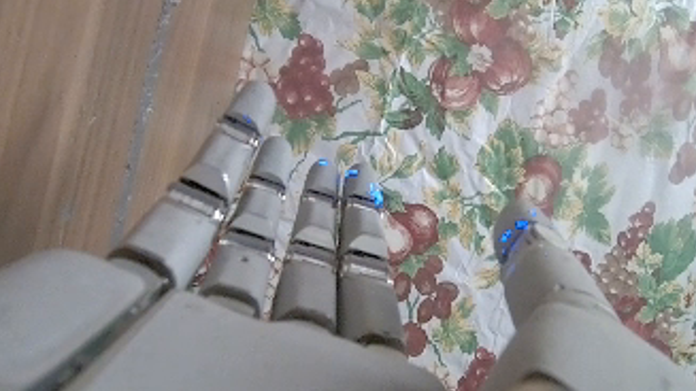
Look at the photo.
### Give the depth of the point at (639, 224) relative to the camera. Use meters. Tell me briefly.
Depth: 0.600 m.

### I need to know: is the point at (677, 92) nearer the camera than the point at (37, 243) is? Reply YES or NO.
NO

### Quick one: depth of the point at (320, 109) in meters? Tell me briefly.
Around 0.562 m.

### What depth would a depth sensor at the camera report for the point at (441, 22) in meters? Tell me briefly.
Estimated at 0.565 m.

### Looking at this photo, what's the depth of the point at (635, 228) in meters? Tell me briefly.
Looks like 0.600 m.

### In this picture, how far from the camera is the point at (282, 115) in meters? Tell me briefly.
Estimated at 0.560 m.

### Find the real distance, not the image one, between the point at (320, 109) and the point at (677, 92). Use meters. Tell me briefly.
Somewhere around 0.455 m.

